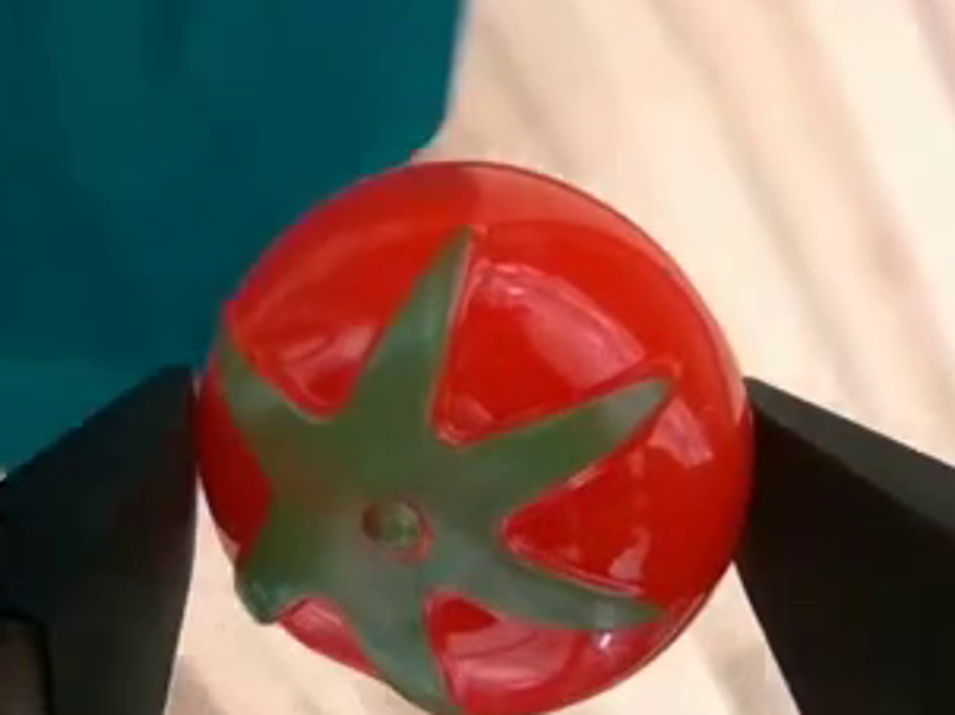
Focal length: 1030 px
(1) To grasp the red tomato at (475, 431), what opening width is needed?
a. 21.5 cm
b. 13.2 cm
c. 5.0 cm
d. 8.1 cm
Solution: c
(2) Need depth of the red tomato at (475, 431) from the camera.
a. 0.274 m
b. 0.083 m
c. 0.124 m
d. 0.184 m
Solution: b
